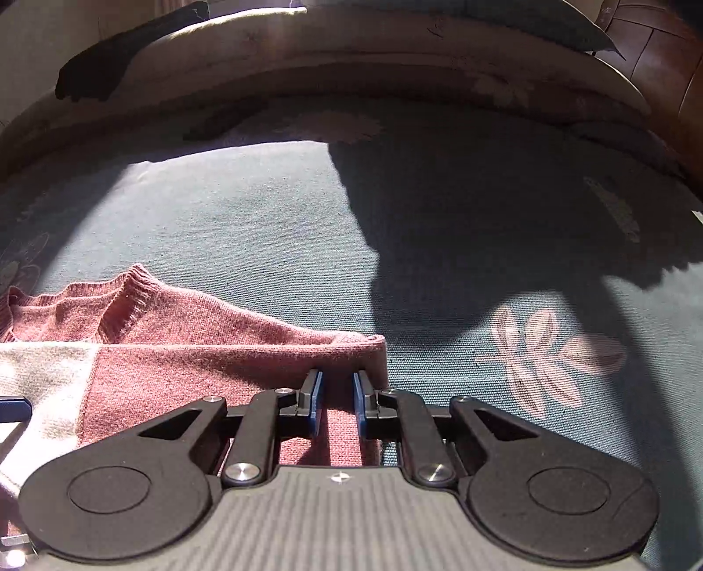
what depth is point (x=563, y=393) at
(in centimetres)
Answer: 15.6
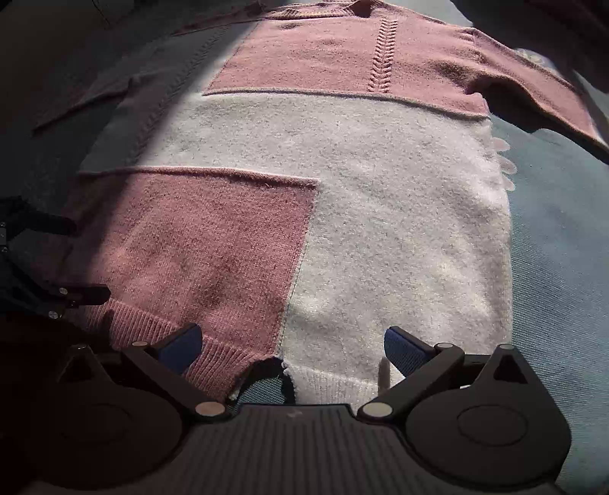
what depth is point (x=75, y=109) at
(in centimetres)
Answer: 34.9
